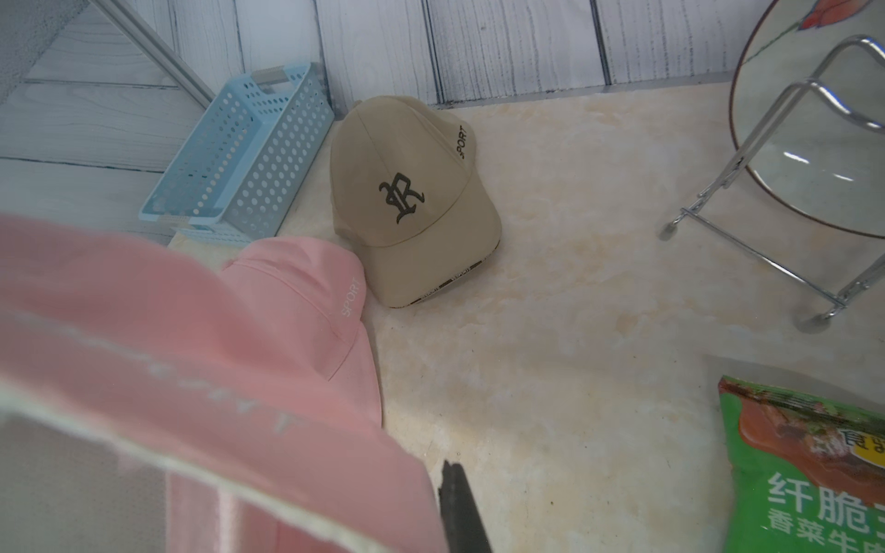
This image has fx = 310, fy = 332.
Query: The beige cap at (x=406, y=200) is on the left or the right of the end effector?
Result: left
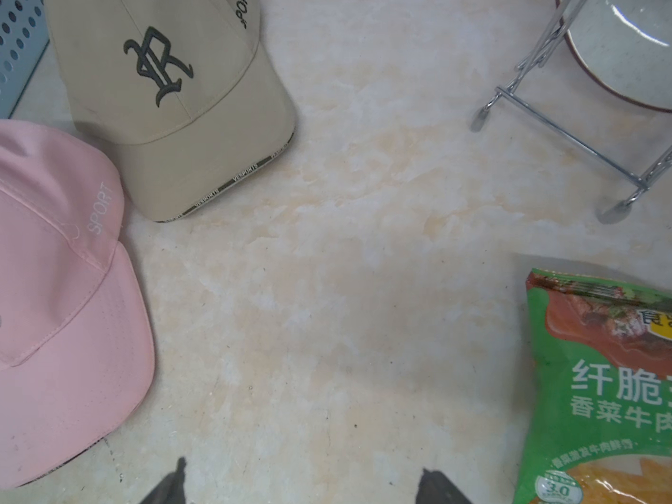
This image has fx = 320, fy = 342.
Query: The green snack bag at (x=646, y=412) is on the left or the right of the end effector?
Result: right
